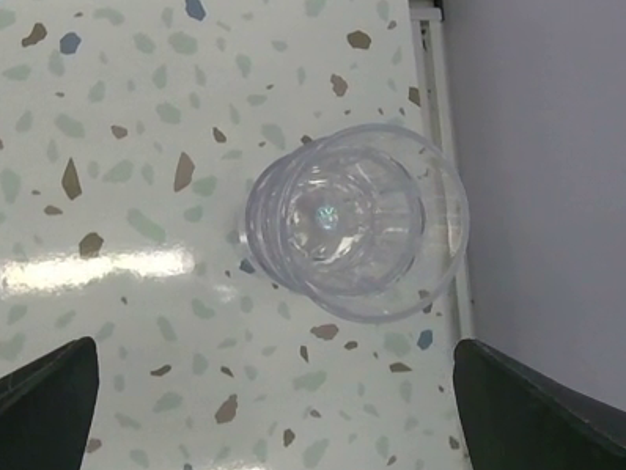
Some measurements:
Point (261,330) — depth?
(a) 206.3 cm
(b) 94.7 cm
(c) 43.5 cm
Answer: c
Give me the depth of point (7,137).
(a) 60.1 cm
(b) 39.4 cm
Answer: b
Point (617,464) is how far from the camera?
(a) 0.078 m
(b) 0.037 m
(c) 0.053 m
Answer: a
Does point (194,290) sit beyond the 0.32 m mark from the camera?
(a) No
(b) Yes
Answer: b
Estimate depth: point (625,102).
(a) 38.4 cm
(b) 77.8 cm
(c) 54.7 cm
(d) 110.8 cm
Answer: a
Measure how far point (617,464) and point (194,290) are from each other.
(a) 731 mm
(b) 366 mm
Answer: b
